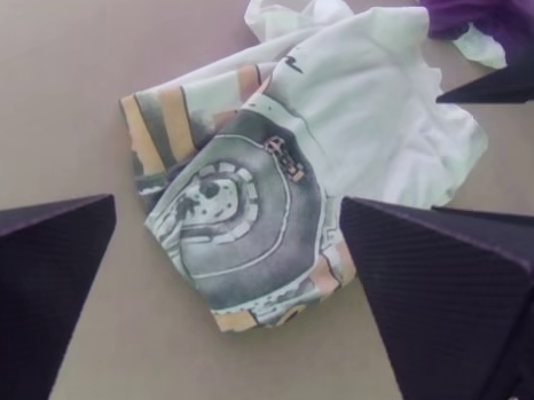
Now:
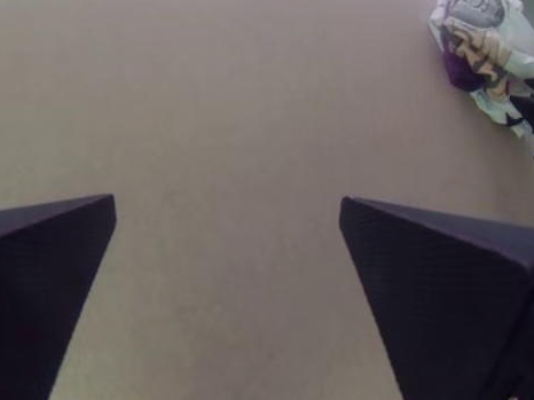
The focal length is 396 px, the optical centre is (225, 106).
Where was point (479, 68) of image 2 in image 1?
[455, 9]
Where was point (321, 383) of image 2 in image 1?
out of view
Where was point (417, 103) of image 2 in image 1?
hidden
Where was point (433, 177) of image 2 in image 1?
hidden
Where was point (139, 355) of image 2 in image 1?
out of view
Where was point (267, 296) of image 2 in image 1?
out of view
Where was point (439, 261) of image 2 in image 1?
on the gripper
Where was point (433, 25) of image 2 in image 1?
out of view
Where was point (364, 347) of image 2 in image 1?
out of view
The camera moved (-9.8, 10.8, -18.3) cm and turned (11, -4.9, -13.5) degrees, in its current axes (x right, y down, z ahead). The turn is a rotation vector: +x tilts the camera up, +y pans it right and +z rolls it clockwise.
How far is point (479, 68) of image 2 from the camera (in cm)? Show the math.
In image 1: (455, 9)
Lens distortion: too large to triangulate
Estimated depth ≈ 59.6 cm
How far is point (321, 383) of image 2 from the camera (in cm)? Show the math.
In image 1: out of view, so can't triangulate
Estimated depth ≈ 32.0 cm
